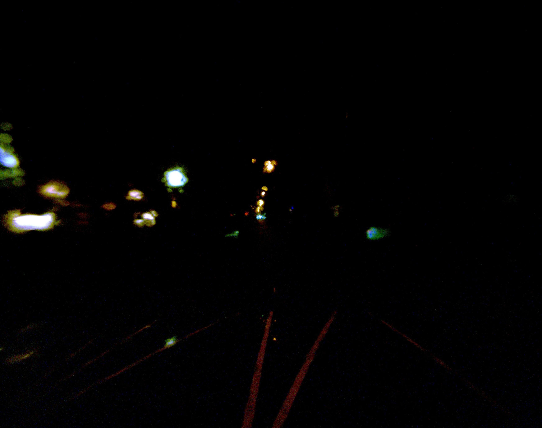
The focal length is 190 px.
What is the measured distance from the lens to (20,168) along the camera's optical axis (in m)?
6.72

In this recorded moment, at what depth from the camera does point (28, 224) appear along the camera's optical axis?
22.2 feet

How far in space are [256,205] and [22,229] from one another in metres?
51.5

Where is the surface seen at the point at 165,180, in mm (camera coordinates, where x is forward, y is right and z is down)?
(10331, -5786, -1922)

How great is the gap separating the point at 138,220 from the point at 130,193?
6.88ft

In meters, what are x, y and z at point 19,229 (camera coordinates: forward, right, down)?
(6.63, -8.82, 0.48)

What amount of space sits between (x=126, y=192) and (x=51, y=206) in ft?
7.96

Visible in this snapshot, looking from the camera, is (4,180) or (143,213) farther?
(143,213)

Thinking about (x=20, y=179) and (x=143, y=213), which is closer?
(x=20, y=179)

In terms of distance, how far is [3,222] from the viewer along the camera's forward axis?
6.56 m

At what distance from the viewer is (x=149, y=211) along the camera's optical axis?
955cm

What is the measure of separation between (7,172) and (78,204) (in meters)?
2.04

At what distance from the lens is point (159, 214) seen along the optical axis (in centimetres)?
1008

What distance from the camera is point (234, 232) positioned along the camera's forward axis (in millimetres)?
13230

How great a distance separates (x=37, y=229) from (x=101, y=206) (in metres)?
2.09

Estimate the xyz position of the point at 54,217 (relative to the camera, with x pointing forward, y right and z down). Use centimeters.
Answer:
(730, -834, 6)

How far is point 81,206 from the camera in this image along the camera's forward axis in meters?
8.17

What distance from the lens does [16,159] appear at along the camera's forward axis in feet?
21.9

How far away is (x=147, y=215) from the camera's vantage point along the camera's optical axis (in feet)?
31.2

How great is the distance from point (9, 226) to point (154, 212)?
4.43 metres
